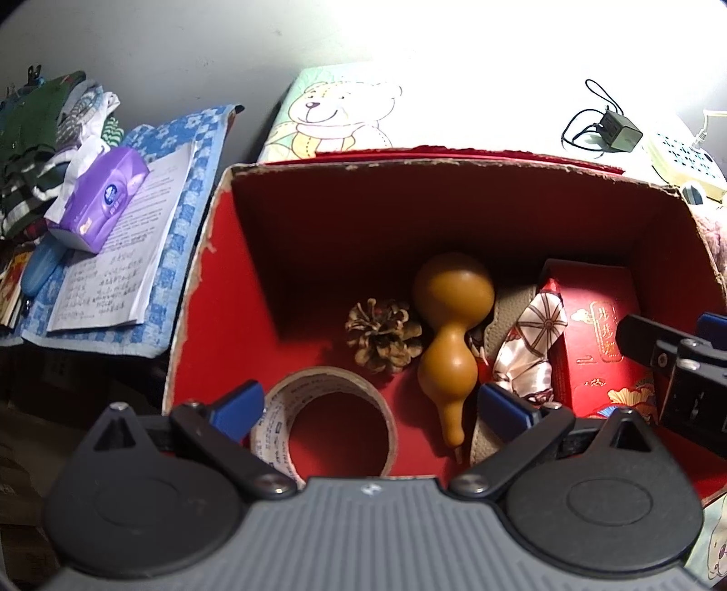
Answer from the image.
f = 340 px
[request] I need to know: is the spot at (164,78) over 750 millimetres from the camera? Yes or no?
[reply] No.
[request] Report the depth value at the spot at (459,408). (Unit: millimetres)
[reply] 206 millimetres.
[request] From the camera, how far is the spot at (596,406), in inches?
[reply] 7.0 inches.
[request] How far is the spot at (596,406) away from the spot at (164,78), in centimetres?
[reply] 77.4 centimetres.
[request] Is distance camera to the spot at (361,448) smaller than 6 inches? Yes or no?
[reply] No.
